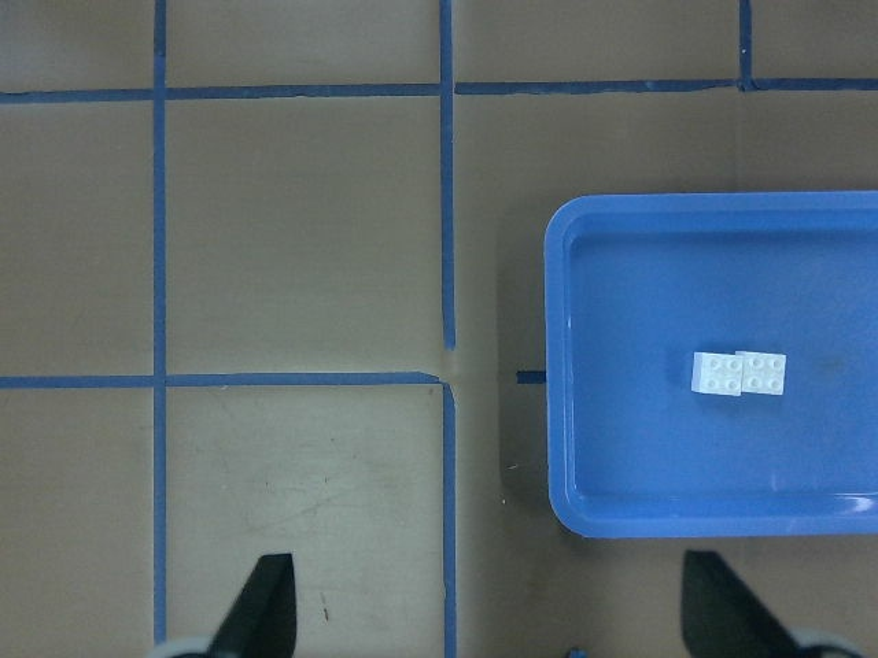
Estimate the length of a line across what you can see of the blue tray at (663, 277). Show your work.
Physical size ≈ 26.3 cm
Edges: (710, 195), (716, 535)
Size in the image = √((716 − 710)² + (535 − 195)²) = 340 px
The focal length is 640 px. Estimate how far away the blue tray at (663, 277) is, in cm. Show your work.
Depth = focal length × physical size / size in the image = 640 × 26.3 / 340 = 49.5 cm
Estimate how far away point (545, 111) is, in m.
0.528
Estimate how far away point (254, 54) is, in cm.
53.4
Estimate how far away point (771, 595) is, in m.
0.520
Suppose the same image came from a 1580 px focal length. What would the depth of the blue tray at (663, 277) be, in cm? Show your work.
Depth = focal length × physical size / size in the image = 1580 × 26.3 / 340 = 122.2 cm
